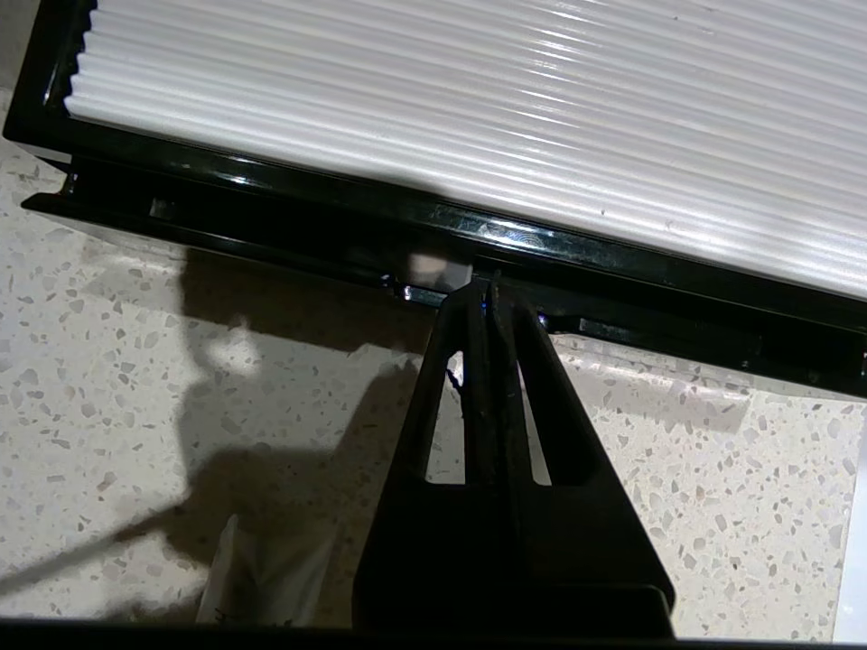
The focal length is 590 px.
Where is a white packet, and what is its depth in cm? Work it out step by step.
Location: (255, 579)
Edge pixels: (211, 568), (325, 575)
Size in the image = √((325 - 211)² + (575 - 568)²) = 114 px
Real size ≈ 3.4 cm
Distance = focal length × real size / size in the image = 590 × 3.4 / 114 = 17.6 cm
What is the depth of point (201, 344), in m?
0.186
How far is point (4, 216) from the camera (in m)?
0.183
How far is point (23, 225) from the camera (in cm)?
18.3
